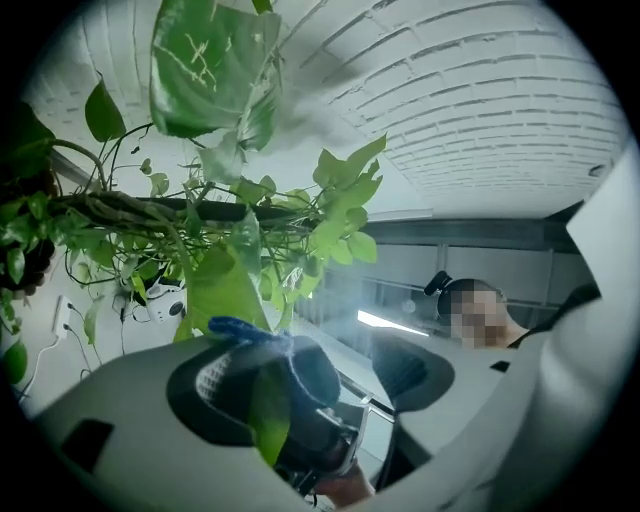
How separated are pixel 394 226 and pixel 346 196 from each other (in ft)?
7.41

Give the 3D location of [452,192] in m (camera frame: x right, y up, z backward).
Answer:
(0.961, 0.448, -0.824)

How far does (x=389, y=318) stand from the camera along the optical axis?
2279 mm

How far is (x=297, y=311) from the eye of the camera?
4.61m

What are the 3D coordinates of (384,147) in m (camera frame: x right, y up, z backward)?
(0.172, 0.279, -0.324)

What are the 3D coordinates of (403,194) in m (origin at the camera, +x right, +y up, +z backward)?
(0.659, 0.467, -1.029)

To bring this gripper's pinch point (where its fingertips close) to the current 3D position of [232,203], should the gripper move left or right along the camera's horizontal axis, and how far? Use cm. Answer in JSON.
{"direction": "left", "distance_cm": 25.5}

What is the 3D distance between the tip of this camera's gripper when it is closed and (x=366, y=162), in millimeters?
391

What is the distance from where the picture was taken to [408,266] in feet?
6.20

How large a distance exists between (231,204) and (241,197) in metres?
0.10

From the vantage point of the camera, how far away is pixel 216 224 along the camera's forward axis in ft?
1.16

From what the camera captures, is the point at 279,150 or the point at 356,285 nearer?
the point at 279,150

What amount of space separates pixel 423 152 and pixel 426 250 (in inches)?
62.68

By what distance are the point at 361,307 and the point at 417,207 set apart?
2.14 meters

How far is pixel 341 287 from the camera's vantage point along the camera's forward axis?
10.523ft

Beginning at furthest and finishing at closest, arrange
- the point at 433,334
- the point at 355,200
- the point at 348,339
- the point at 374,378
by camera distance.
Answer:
the point at 348,339 → the point at 374,378 → the point at 433,334 → the point at 355,200

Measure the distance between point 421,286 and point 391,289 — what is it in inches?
25.45

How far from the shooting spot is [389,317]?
7.723ft

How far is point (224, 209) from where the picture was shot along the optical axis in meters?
0.38

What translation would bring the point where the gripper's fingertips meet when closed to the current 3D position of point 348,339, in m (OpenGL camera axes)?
(0.678, -1.849, -2.993)

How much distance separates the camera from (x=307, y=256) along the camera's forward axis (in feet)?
1.90

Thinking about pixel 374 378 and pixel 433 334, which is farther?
pixel 374 378

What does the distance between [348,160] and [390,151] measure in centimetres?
29.2

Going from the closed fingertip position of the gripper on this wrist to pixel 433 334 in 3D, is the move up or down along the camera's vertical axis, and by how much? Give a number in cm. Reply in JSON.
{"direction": "down", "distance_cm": 114.0}

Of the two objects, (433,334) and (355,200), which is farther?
(433,334)

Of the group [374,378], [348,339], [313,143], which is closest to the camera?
[313,143]

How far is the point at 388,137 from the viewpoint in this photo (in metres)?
0.45
